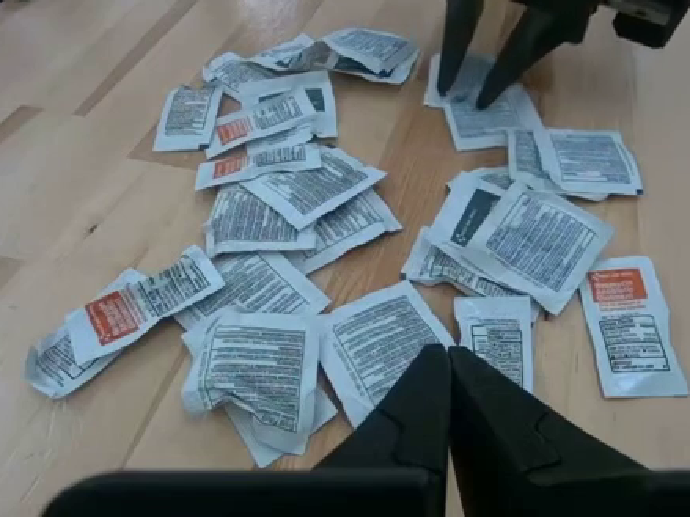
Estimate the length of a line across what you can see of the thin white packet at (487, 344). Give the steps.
Actual span ≈ 2.9 cm
Edge pixels: (461, 344), (533, 344)
Apparent span = 533 - 461 = 72 px
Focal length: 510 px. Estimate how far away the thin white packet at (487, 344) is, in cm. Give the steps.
Distance from the camera = focal length × actual span / apparent span = 510 × 2.9 / 72 = 20.5 cm
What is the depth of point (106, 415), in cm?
18.6
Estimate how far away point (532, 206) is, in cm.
22.7
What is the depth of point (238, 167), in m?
0.254
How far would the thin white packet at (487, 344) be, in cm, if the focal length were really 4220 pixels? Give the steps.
Distance from the camera = focal length × actual span / apparent span = 4220 × 2.9 / 72 = 170.0 cm
